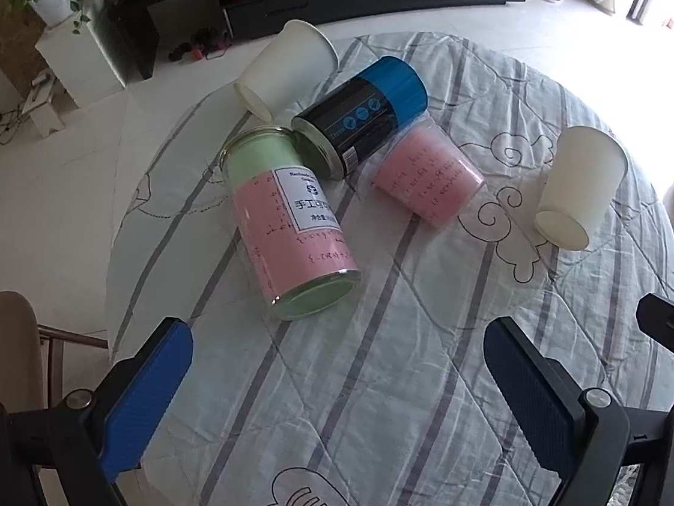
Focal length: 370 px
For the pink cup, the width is 3in.
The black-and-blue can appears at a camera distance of 11in.
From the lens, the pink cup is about 10in away.
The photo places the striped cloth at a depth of 9in.
